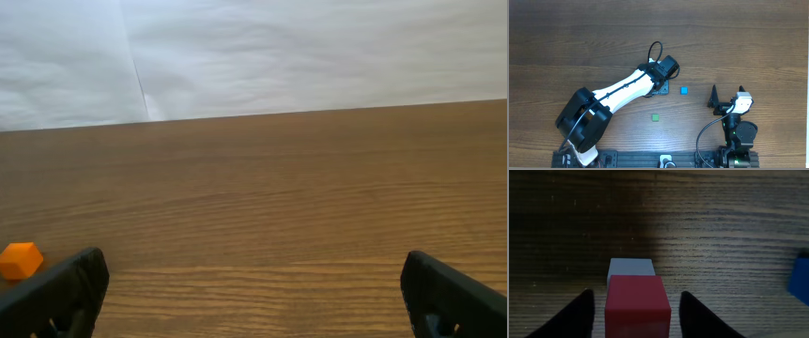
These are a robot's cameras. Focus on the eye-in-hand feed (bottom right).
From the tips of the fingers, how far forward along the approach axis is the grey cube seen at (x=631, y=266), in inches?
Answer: Approximately 0.8 inches.
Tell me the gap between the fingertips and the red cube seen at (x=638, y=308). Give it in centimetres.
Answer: I estimate 2.2 centimetres.
